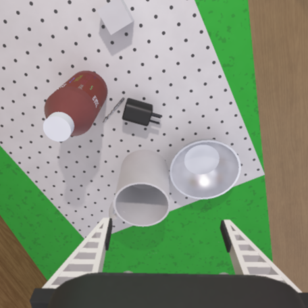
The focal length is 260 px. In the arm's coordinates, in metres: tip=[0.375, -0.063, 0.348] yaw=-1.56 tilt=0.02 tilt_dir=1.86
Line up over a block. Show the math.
Block: at (115, 15)
Spot straight below the gripper: (160, 83)
Error right in the picture ≈ -0.060 m
Error up in the picture ≈ 0.095 m
Picture right, in the arm's axes = (cos(yaw), sin(yaw)) = (cos(-1.56), sin(-1.56)) = (0.011, -1.000)
Picture up, in the arm's axes = (-sin(yaw), cos(yaw)) = (1.000, 0.011)
Move = error right × picture right + error up × picture up = -0.060 × (0.011, -1.000) + 0.095 × (1.000, 0.011) = (0.094, 0.061) m
Target = tip + move = (0.375, -0.063) + (0.094, 0.061) = (0.469, -0.002) m
Length of the move = √(0.094² + 0.061²) = 0.112 m
Already lined up (within 0.02 m)? 0.112 ≥ 0.02, so no
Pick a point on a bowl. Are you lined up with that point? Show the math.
Bowl: at (204, 169)
Spot straight below the gripper: (160, 83)
Error right in the picture ≈ 0.084 m
Error up in the picture ≈ -0.153 m
Picture right, in the arm's axes = (cos(yaw), sin(yaw)) = (cos(-1.56), sin(-1.56)) = (0.011, -1.000)
Picture up, in the arm's axes = (-sin(yaw), cos(yaw)) = (1.000, 0.011)
Move = error right × picture right + error up × picture up = 0.084 × (0.011, -1.000) + (-0.153) × (1.000, 0.011) = (-0.152, -0.086) m
Target = tip + move = (0.375, -0.063) + (-0.152, -0.086) = (0.223, -0.149) m
Length of the move = √((-0.152)² + (-0.086)²) = 0.175 m
Lined up (within 0.02 m)? 0.175 ≥ 0.02, so no
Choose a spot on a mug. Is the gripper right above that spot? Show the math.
Mug: at (140, 196)
Spot straight below the gripper: (160, 83)
Error right in the picture ≈ -0.030 m
Error up in the picture ≈ -0.201 m
Picture right, in the arm's axes = (cos(yaw), sin(yaw)) = (cos(-1.56), sin(-1.56)) = (0.011, -1.000)
Picture up, in the arm's axes = (-sin(yaw), cos(yaw)) = (1.000, 0.011)
Move = error right × picture right + error up × picture up = -0.030 × (0.011, -1.000) + (-0.201) × (1.000, 0.011) = (-0.201, 0.028) m
Target = tip + move = (0.375, -0.063) + (-0.201, 0.028) = (0.174, -0.035) m
Length of the move = √((-0.201)² + 0.028²) = 0.203 m
Lined up (within 0.02 m)? 0.203 ≥ 0.02, so no
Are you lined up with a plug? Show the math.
Plug: at (139, 112)
Spot straight below the gripper: (160, 83)
Error right in the picture ≈ -0.031 m
Error up in the picture ≈ -0.036 m
Picture right, in the arm's axes = (cos(yaw), sin(yaw)) = (cos(-1.56), sin(-1.56)) = (0.011, -1.000)
Picture up, in the arm's axes = (-sin(yaw), cos(yaw)) = (1.000, 0.011)
Move = error right × picture right + error up × picture up = -0.031 × (0.011, -1.000) + (-0.036) × (1.000, 0.011) = (-0.036, 0.031) m
Target = tip + move = (0.375, -0.063) + (-0.036, 0.031) = (0.339, -0.032) m
Length of the move = √((-0.036)² + 0.031²) = 0.048 m
Lined up (within 0.02 m)? 0.048 ≥ 0.02, so no
